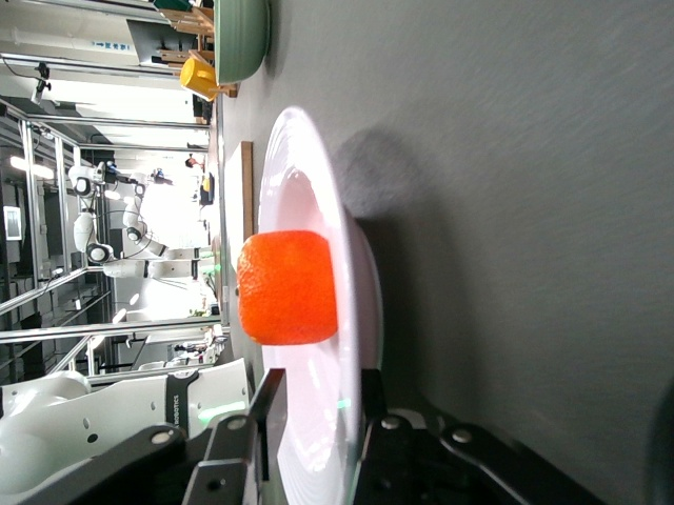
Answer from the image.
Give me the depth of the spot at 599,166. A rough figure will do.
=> ~8 cm.
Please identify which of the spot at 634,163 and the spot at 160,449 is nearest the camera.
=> The spot at 634,163.
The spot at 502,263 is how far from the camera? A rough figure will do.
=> ~11 cm.
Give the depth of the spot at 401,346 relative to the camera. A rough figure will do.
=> ~17 cm.
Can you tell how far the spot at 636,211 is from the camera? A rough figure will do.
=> ~8 cm.
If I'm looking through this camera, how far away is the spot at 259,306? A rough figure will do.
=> ~18 cm.
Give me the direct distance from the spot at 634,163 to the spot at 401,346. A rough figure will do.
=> ~11 cm.
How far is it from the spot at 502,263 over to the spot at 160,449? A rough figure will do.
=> ~10 cm.
